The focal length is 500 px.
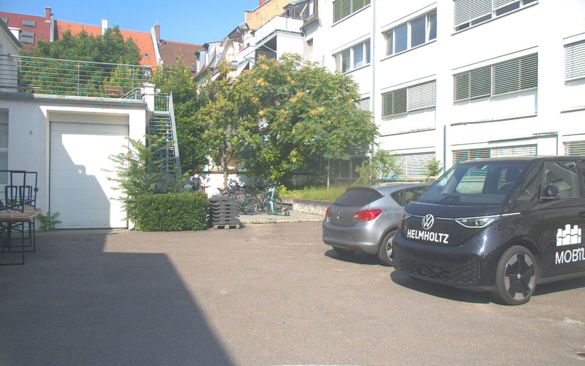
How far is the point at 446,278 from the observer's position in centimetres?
667

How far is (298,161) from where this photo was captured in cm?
2466

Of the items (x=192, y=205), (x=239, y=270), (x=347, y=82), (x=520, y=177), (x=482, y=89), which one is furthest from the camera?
(x=347, y=82)

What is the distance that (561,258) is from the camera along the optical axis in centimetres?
656

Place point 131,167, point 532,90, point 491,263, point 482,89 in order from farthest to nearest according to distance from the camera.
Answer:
point 482,89
point 532,90
point 131,167
point 491,263

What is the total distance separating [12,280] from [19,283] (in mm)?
452

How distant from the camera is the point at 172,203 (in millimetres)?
14877

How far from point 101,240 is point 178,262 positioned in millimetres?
4141

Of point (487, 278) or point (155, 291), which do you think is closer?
point (487, 278)

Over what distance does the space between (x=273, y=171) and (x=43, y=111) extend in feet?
41.2

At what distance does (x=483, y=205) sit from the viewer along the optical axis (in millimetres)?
6564

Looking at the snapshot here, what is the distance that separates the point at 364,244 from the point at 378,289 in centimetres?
188

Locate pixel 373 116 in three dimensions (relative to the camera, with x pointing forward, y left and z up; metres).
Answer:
(23.83, -3.86, 3.03)

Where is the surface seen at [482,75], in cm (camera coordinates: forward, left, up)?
(2223, -850, 458)

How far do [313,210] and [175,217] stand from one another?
24.9ft

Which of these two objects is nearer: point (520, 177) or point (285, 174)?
point (520, 177)

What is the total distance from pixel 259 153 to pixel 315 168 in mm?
3134

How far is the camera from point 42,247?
11.0m

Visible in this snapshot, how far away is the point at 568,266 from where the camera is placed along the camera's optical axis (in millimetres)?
6694

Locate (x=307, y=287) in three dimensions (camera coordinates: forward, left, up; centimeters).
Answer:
(732, -22, -145)

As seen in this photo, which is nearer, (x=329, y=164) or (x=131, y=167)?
(x=131, y=167)

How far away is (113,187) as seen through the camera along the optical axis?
1696 cm

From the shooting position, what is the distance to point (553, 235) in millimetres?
6555
